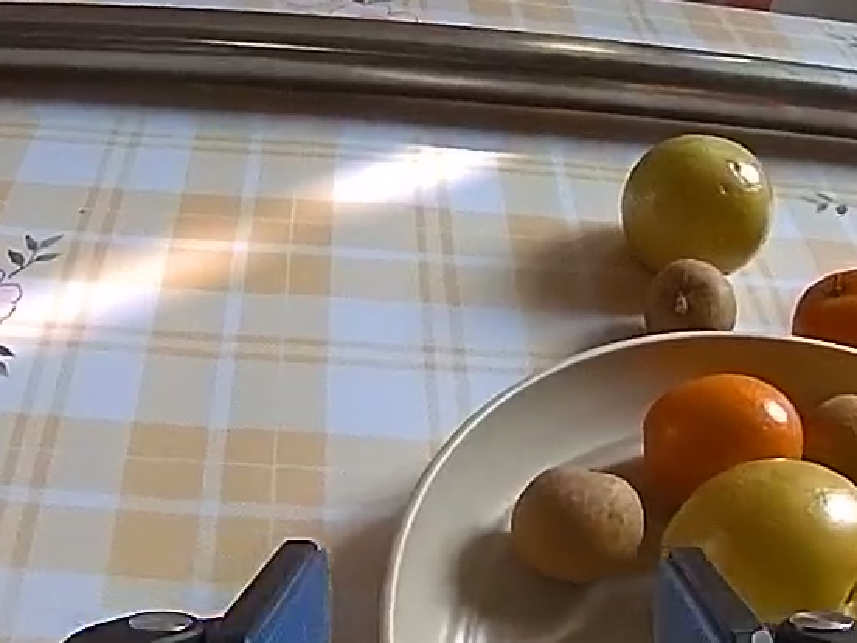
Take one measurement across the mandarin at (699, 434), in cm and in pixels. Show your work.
Actual span ≈ 3.7 cm
Opposite edges: (644, 454), (791, 402)
Apparent span = √((791 − 644)² + (454 − 402)²) = 156 px
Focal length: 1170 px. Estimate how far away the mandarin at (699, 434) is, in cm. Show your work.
Depth = focal length × actual span / apparent span = 1170 × 3.7 / 156 = 27.8 cm
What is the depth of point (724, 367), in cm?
29.7
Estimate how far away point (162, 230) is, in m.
0.346
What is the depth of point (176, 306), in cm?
31.8
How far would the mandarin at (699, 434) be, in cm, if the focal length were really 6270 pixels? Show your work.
Depth = focal length × actual span / apparent span = 6270 × 3.7 / 156 = 148.7 cm
